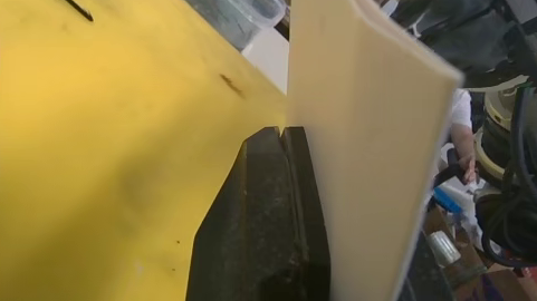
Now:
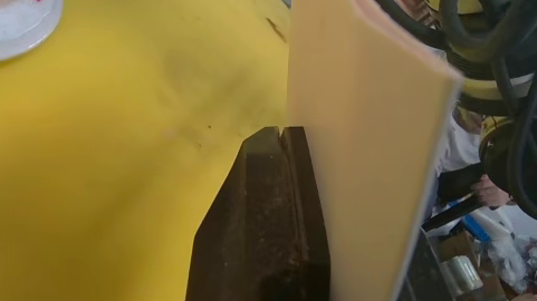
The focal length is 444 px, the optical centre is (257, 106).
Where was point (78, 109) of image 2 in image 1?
[28, 291]
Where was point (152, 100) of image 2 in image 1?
[111, 238]
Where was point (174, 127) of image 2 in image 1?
[140, 263]
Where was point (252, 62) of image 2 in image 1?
[213, 138]
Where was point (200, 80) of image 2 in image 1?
[161, 186]
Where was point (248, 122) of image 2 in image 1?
hidden
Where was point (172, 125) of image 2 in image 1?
[138, 261]
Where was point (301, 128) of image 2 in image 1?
on the gripper
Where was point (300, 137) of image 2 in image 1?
on the gripper
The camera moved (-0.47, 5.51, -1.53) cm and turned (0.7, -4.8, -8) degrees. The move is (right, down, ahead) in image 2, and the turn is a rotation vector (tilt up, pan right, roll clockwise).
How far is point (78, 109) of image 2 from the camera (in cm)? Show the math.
Match in image 1: (28, 291)
Lens distortion: small
With the camera's turn undone = (28, 291) rotated by (-0.7, 4.8, 8) degrees = (50, 260)
Disparity in y = 260 - 109 = 151 px
Pixels from centre = 260 - 106 = 154 px
Depth = (focal length × move down - pixels from centre × move ahead) / disparity = (444 × 5.51 - 154 × (-1.53)) / 151 = (2446.44 - (-235.62)) / 151 = 2682.06 / 151 = 17.8 cm
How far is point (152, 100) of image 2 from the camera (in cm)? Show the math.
Match in image 1: (111, 238)
Lens distortion: small
With the camera's turn undone = (111, 238) rotated by (-0.7, 4.8, 8) degrees = (134, 222)
Disparity in y = 222 - 100 = 122 px
Pixels from centre = 222 - 106 = 116 px
Depth = (focal length × move down - pixels from centre × move ahead) / disparity = (444 × 5.51 - 116 × (-1.53)) / 122 = (2446.44 - (-177.48)) / 122 = 2623.92 / 122 = 21.5 cm
